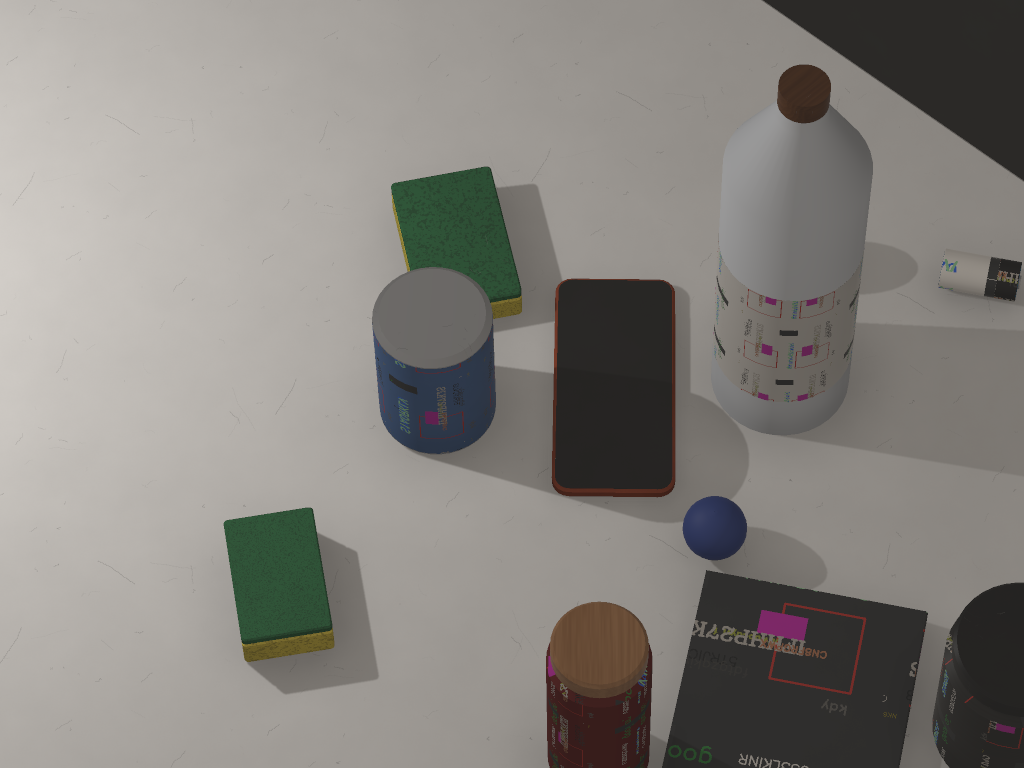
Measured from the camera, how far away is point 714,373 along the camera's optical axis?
2.34 m

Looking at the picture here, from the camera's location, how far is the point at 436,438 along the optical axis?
2.32m

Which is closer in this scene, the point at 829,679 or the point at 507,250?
the point at 829,679

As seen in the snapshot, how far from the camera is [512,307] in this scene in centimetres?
238.4

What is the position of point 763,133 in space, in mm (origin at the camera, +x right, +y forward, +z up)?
(145, 2133, 144)

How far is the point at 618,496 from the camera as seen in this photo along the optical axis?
2.32 m

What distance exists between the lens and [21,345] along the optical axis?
238.8 centimetres

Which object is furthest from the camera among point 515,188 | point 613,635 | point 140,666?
point 515,188

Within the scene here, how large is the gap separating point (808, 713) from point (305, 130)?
54.6 centimetres

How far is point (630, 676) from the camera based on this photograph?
208.9 centimetres

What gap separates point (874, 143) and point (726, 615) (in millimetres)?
379

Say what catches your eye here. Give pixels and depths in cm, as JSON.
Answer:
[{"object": "ball", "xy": [714, 528], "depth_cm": 226.5}, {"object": "battery", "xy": [980, 275], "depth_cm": 237.7}]

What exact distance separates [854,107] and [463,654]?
1.593 ft

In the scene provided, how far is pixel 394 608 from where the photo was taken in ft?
7.49

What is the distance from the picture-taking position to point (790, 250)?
216.7 centimetres

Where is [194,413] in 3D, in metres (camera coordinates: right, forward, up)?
(-0.202, 2.359, -0.019)

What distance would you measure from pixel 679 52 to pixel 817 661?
0.48m

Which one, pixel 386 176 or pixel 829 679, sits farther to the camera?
pixel 386 176
